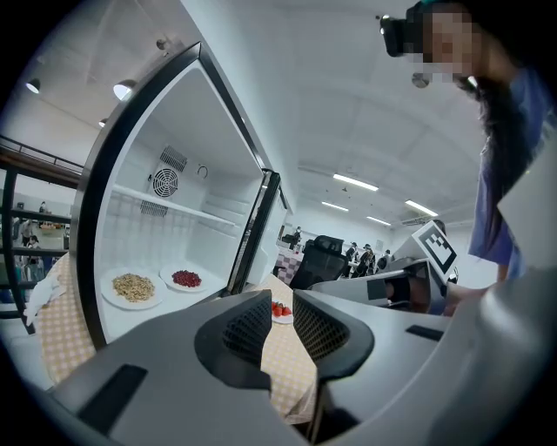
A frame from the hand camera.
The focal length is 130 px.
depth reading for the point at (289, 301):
0.56 m
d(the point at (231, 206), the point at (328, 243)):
1.16 m
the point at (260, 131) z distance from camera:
1.60 m
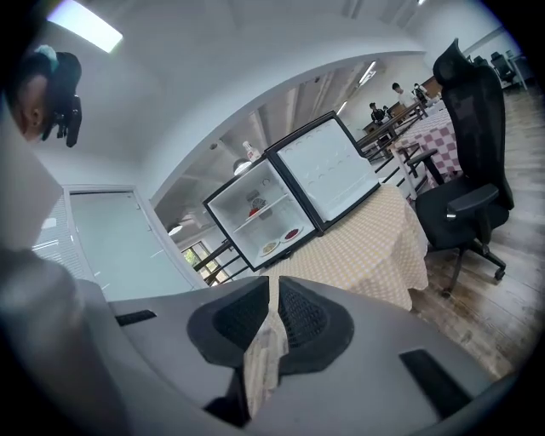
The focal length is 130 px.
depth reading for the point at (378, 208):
0.46 m
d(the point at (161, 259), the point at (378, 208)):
2.19 m
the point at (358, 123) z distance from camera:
3.68 m
